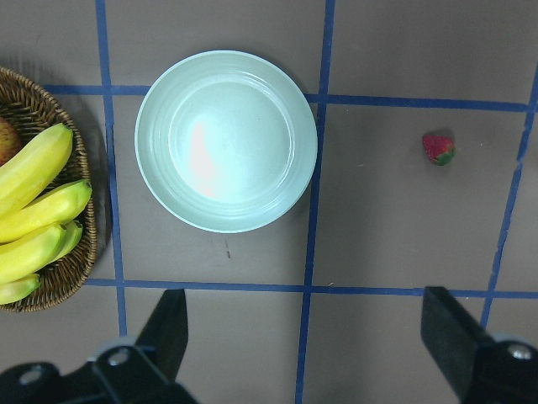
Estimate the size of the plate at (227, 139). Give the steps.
Real span ≈ 19.5 cm
Edges: (225, 50), (225, 231)
Span in the image = 231 − 50 = 181 px
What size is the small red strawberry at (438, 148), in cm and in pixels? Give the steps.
Real span ≈ 3.4 cm
Edges: (438, 135), (438, 165)
Span in the image = 165 − 135 = 30 px
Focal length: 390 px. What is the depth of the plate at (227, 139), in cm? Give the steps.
Depth = focal length × real span / span in the image = 390 × 19.5 / 181 = 42.0 cm
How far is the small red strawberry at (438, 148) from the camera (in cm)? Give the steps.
Depth = focal length × real span / span in the image = 390 × 3.4 / 30 = 44.2 cm
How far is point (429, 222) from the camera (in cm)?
48.1
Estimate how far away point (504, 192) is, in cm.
47.2
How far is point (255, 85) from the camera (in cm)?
42.5
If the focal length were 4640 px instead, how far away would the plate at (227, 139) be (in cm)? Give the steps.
Depth = focal length × real span / span in the image = 4640 × 19.5 / 181 = 499.9 cm
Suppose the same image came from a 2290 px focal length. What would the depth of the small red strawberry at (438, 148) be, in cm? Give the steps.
Depth = focal length × real span / span in the image = 2290 × 3.4 / 30 = 259.5 cm
